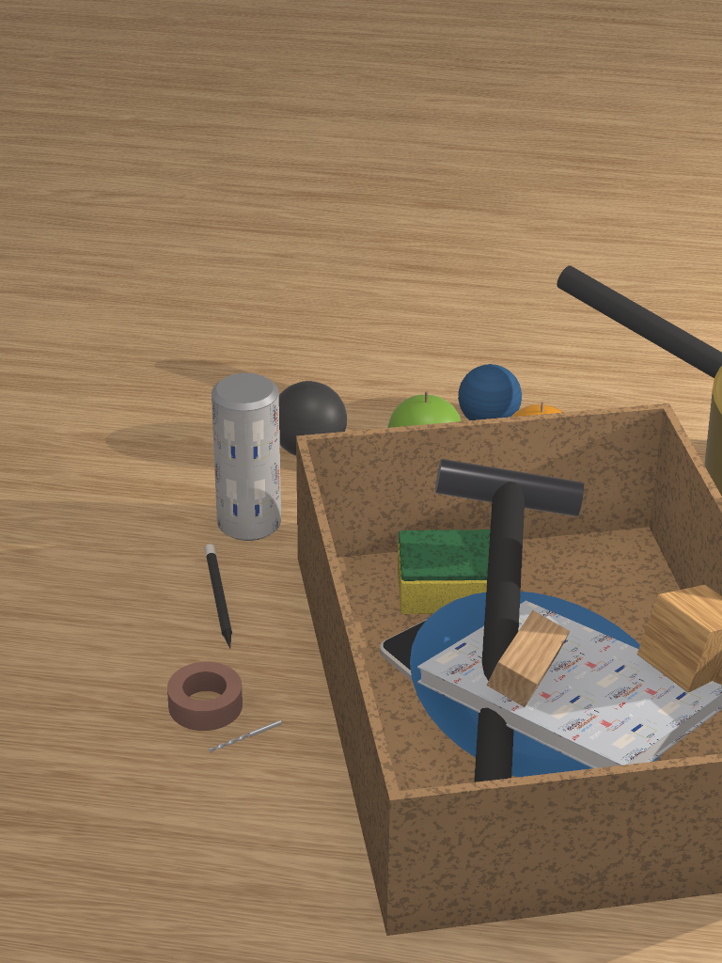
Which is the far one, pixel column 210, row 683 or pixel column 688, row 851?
Pixel column 210, row 683 is further.
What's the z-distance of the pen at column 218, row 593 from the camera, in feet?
Approximately 5 feet.
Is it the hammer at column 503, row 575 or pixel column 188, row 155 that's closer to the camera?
The hammer at column 503, row 575.
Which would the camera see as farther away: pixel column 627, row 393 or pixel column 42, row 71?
It's pixel column 42, row 71.
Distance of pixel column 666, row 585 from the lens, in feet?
Depth: 5 feet.
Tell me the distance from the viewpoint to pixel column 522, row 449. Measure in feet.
5 feet or so.
